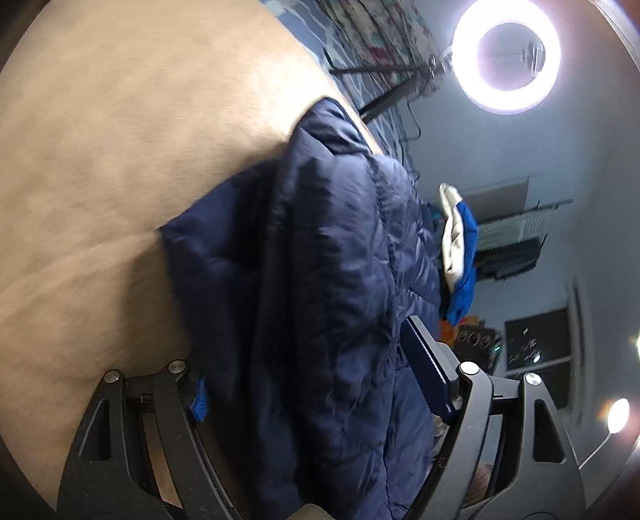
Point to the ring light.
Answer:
[506, 63]

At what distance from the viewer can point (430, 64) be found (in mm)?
311

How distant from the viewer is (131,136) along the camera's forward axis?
0.072 m

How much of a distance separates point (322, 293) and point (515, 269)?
3.212m

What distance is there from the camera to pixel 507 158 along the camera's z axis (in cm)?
171.1

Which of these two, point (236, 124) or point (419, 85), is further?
point (419, 85)

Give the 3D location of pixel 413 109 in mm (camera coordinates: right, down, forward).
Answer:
(695, -1068, 1508)

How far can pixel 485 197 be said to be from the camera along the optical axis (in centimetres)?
209.0

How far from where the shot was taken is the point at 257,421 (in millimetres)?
82

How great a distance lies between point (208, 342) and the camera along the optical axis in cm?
8.8

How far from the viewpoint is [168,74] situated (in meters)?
0.086

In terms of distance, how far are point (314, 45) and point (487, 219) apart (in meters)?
2.361

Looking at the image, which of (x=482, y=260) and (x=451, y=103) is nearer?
(x=451, y=103)

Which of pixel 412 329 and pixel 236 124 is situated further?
pixel 236 124

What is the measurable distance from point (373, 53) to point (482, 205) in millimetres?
2013

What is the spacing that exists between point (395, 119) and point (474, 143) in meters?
1.247

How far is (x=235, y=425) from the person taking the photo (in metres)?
0.085

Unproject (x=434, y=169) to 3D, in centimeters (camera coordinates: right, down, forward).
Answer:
(110.2, -79.4, 208.9)

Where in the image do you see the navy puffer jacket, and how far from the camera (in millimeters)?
(328, 279), 96 millimeters
